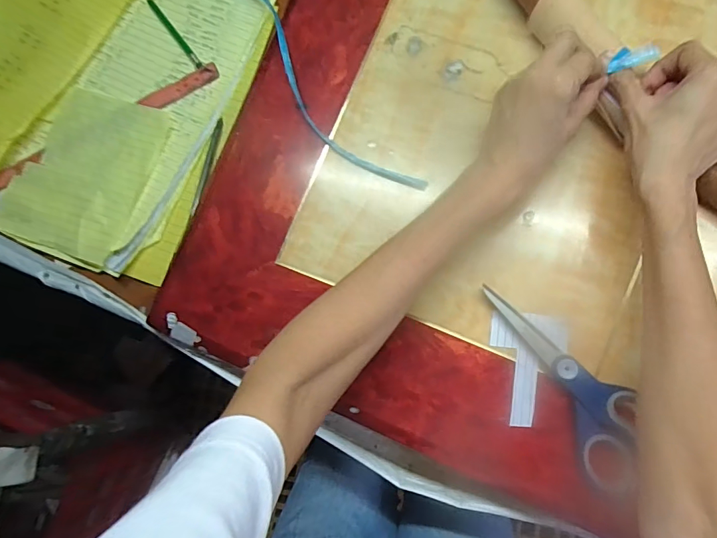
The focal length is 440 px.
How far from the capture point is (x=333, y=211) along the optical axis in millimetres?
415

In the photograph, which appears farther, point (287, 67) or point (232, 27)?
point (232, 27)

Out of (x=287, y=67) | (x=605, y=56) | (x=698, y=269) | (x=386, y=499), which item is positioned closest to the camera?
(x=698, y=269)

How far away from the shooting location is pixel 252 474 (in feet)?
0.724

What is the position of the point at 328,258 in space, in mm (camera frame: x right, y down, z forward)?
(-25, -8, 406)

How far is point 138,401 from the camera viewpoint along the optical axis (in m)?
1.124

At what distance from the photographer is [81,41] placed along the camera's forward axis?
1.855 feet

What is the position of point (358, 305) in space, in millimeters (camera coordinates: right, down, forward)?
(1, 26, 300)

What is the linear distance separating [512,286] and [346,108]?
22.9 centimetres

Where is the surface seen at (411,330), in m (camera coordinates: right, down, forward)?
(0.048, 0.055, 0.377)

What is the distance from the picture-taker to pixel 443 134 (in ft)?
1.322

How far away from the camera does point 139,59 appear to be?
1.806 feet

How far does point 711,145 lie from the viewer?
30.0cm

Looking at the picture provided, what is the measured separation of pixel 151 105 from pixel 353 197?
27.2cm

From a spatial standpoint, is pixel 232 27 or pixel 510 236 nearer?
pixel 510 236

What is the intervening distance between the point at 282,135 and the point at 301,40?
0.098 m

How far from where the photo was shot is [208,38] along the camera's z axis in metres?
0.534

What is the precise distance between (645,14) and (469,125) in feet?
0.596

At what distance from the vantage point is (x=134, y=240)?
18.84 inches

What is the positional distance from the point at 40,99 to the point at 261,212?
1.100 ft

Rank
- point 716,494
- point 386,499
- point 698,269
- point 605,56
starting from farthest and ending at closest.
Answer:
point 386,499
point 605,56
point 698,269
point 716,494

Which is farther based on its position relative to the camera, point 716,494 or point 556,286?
point 556,286

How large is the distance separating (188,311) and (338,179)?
7.38 inches
